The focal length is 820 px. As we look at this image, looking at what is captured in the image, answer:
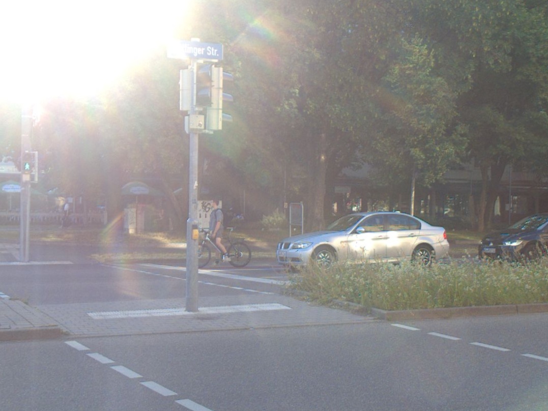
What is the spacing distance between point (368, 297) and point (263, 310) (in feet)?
4.67

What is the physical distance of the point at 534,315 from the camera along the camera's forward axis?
434 inches

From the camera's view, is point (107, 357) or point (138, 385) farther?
point (107, 357)

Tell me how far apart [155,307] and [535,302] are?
5.30 meters

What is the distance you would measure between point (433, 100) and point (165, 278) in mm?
15293

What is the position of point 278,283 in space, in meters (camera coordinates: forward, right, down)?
(15.67, 0.09, 1.42)

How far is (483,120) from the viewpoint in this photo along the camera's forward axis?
111 feet

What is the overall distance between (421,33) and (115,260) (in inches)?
594

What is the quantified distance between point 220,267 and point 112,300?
9645mm

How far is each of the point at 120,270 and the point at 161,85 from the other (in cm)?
957

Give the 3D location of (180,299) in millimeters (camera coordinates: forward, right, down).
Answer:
(12334, -1399, 1337)

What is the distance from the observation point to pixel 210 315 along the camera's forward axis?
1060 cm

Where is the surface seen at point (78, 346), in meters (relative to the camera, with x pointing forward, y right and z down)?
(8.44, -2.00, 1.37)

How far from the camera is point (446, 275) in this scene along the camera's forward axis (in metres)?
11.6

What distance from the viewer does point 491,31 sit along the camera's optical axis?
32300mm

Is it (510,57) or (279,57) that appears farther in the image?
(510,57)

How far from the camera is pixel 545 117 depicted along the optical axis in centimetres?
3382

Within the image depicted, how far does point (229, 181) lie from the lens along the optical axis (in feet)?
194

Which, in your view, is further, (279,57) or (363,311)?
(279,57)

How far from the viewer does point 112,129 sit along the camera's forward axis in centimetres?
2860

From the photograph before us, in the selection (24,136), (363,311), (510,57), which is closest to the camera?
(363,311)

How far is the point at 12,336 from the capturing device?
8.65 m

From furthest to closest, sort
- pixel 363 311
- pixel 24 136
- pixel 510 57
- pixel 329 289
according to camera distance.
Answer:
pixel 510 57 > pixel 24 136 > pixel 329 289 > pixel 363 311
